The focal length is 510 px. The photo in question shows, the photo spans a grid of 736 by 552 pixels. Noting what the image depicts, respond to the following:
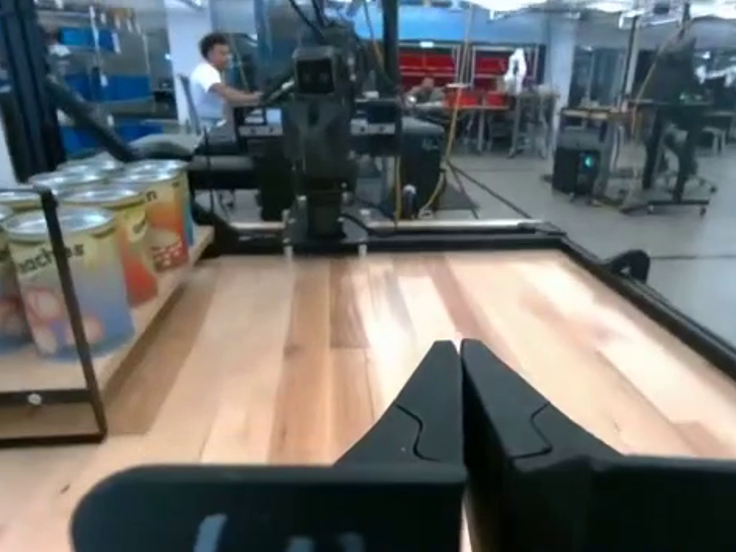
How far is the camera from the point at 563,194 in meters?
4.873

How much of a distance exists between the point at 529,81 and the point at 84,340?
512.9 centimetres

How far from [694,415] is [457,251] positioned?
436mm

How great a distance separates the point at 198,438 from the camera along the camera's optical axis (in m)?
0.362

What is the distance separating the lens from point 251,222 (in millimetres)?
906

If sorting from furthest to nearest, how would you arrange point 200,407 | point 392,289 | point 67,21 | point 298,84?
1. point 67,21
2. point 392,289
3. point 298,84
4. point 200,407

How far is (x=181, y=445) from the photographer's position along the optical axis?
0.355 metres

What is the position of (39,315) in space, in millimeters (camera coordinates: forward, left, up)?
(364, 229, -28)

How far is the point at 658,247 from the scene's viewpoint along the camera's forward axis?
3466 mm

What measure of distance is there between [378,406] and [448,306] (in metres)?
0.207

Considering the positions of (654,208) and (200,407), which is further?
(654,208)

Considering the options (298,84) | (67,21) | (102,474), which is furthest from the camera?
(67,21)

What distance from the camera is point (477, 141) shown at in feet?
16.293

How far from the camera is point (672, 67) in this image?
165.53 inches

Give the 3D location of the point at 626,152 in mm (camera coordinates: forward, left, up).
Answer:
(4478, -2382, 1143)

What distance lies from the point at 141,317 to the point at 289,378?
142 mm

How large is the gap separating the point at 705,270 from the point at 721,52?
8.497ft

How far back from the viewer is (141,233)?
45.8cm

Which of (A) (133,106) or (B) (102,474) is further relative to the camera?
(A) (133,106)

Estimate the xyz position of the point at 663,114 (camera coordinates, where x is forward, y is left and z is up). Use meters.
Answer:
(4.286, -2.628, 1.435)

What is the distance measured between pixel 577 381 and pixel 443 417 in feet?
1.305

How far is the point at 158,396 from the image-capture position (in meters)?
0.412

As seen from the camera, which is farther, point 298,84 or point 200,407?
point 298,84
